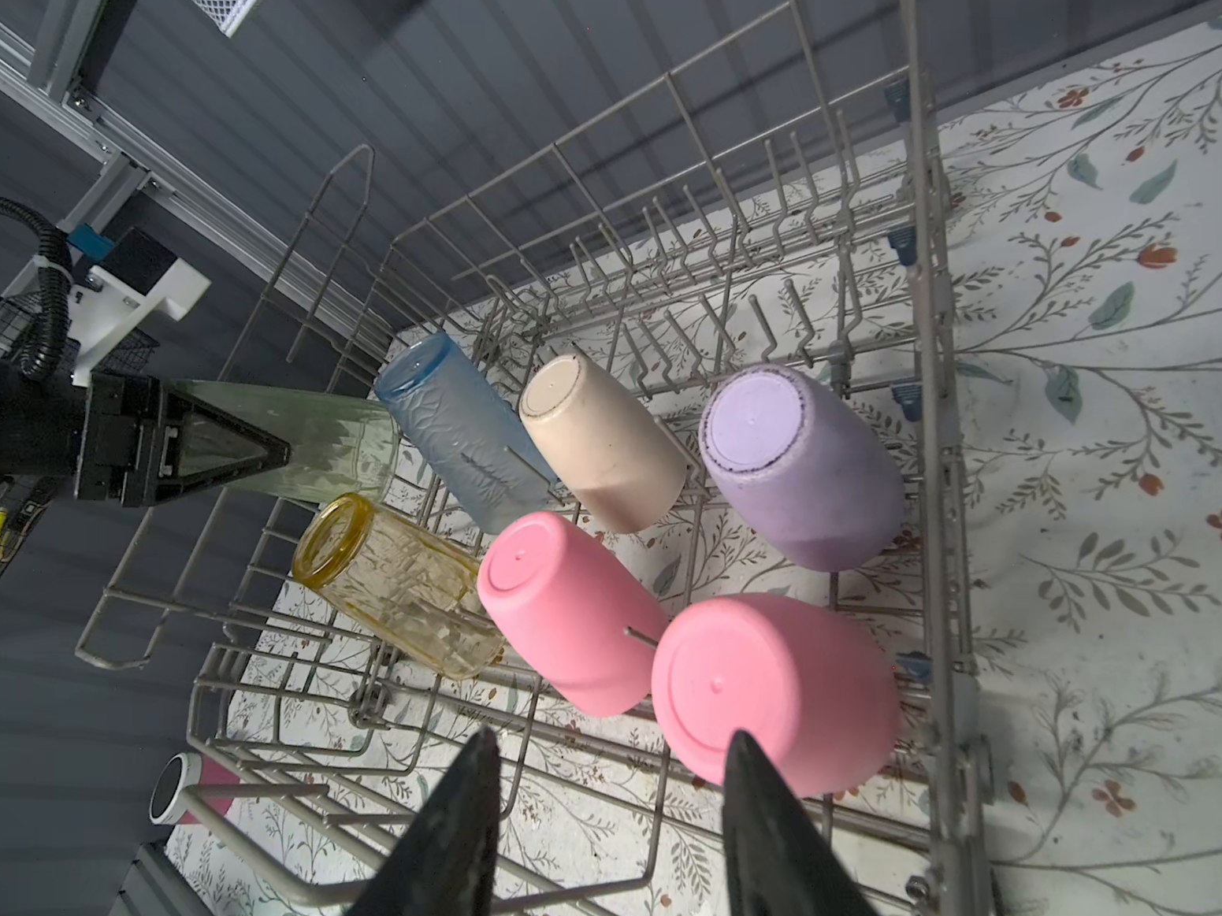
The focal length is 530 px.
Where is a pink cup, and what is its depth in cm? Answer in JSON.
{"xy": [767, 666], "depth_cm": 18.0}
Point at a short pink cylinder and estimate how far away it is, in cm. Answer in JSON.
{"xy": [168, 817], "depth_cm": 54.6}
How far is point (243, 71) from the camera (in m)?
0.575
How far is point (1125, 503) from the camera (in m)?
0.258
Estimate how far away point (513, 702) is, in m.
0.421
